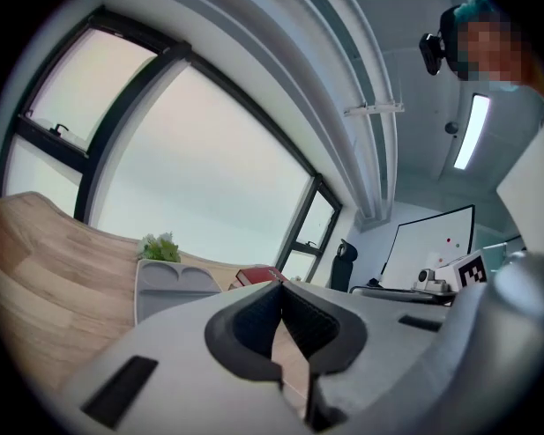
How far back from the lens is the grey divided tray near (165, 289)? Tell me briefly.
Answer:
Estimated at 20.5 cm.
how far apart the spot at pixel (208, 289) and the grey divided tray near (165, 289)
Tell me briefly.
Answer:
About 10.3 cm.
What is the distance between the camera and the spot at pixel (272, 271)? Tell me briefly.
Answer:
The camera is 57.2 cm from the spot at pixel (272, 271).
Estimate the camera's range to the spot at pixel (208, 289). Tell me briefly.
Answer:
Looks like 28.4 cm.
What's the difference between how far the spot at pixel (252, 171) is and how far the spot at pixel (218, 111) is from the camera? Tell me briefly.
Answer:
About 29.7 cm further away.
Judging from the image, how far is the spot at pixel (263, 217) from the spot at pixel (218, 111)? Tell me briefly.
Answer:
About 90.2 cm apart.
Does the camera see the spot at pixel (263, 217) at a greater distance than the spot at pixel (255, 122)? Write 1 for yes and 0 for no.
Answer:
1
